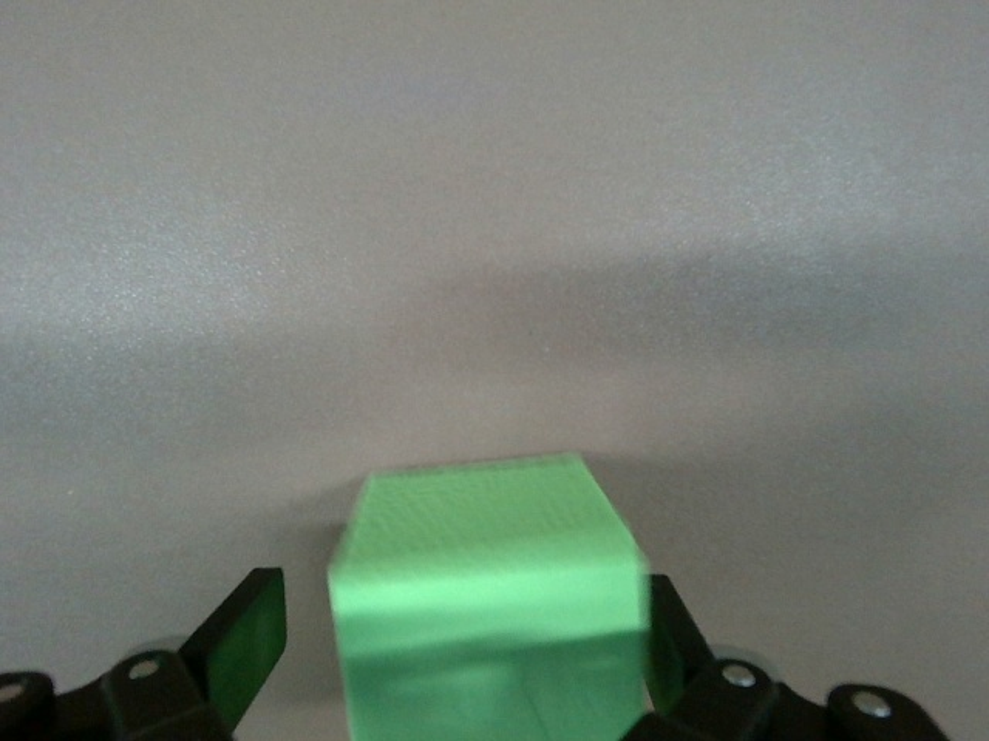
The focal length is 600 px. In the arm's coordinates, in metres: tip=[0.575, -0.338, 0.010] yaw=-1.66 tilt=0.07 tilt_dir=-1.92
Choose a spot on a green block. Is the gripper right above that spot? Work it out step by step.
Green block: at (489, 598)
Where the gripper would land: (461, 603)
Error right in the picture ≈ 0.006 m
Error up in the picture ≈ 0.023 m
Picture right, in the arm's axes = (cos(yaw), sin(yaw)) = (cos(-1.66), sin(-1.66)) = (-0.089, -0.996)
Picture up, in the arm's axes = (-sin(yaw), cos(yaw)) = (0.996, -0.089)
Move = error right × picture right + error up × picture up = 0.006 × (-0.089, -0.996) + 0.023 × (0.996, -0.089) = (0.022, -0.008) m
Target = tip + move = (0.575, -0.338) + (0.022, -0.008) = (0.597, -0.346) m
Length of the move = √(0.022² + (-0.008)²) = 0.023 m
Lined up (within 0.02 m)? 0.023 ≥ 0.02, so no
